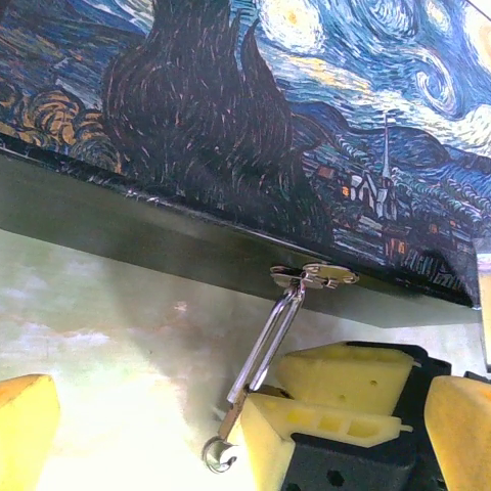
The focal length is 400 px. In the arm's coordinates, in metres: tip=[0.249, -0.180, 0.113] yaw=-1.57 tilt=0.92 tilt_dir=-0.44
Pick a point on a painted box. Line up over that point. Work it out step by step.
Painted box: pixel (344, 132)
Where the gripper would land: (131, 367)
Error right in the image ≈ 0.050 m
Error up in the image ≈ 0.087 m
Image right, in the arm's axes = (cos(yaw), sin(yaw)) = (cos(-1.57), sin(-1.57)) = (0.001, -1.000)
Image up, in the arm's axes = (-sin(yaw), cos(yaw)) = (1.000, 0.001)
Move = error right × image right + error up × image up = 0.050 × (0.001, -1.000) + 0.087 × (1.000, 0.001) = (0.087, -0.050) m
Target = tip + move = (0.249, -0.180) + (0.087, -0.050) = (0.336, -0.230) m
Distance to move = √(0.087² + (-0.050)²) = 0.100 m
Already lined up (within 0.02 m)? 0.100 ≥ 0.02, so no
